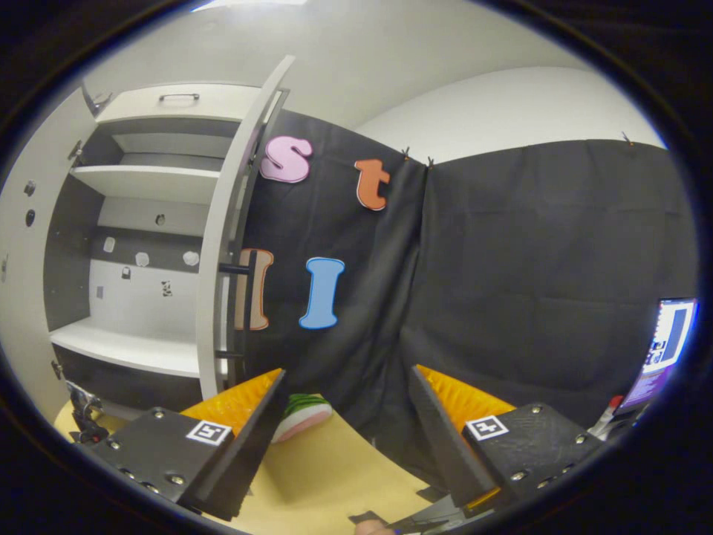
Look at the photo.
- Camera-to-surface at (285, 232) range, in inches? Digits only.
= 31.3
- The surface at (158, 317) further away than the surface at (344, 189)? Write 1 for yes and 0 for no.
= 0
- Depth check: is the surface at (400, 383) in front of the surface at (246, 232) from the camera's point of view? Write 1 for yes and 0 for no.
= 0
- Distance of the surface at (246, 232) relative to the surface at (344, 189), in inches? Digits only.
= 16.5
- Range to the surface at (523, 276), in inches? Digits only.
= 26.1
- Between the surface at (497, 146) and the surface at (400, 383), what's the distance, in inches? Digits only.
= 54.2
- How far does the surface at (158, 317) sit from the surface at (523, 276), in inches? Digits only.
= 47.0
